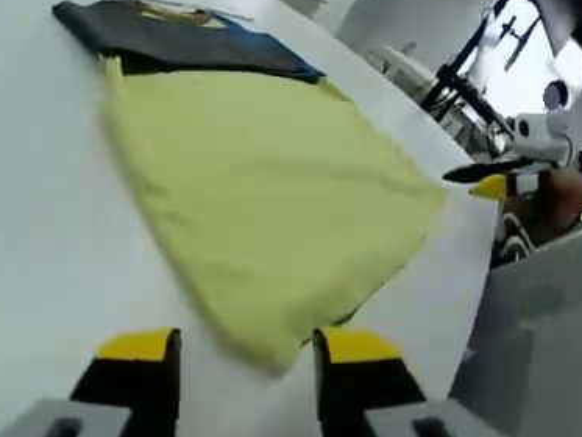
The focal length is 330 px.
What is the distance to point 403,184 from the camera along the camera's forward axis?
368 mm

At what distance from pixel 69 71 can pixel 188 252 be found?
178mm

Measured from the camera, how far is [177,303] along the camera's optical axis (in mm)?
137

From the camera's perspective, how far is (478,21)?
367.5cm

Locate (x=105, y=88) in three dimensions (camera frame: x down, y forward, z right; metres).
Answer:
(-0.096, 0.201, -0.135)

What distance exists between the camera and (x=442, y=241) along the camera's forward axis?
33.3cm

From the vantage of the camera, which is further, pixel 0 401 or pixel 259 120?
pixel 259 120

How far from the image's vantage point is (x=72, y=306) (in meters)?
0.108

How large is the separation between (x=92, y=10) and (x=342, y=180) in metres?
0.335

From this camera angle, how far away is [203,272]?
154 mm

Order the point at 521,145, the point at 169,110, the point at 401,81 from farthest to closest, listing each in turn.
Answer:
the point at 401,81, the point at 521,145, the point at 169,110

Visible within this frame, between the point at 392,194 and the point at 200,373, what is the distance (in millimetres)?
270

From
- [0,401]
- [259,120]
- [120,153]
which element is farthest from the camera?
[259,120]

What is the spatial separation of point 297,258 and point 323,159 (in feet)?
0.429

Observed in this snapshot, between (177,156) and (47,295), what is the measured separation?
12.0 cm

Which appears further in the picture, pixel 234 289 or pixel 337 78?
pixel 337 78

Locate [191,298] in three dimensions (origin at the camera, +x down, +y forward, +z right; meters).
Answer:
(0.037, 0.143, -0.045)

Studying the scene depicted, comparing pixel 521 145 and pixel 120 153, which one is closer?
pixel 120 153

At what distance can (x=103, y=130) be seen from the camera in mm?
176

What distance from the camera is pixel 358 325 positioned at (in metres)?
0.189

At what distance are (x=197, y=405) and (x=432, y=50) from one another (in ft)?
17.463

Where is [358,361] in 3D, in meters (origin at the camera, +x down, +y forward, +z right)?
(0.044, 0.094, 0.022)

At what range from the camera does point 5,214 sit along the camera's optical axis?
4.26 inches
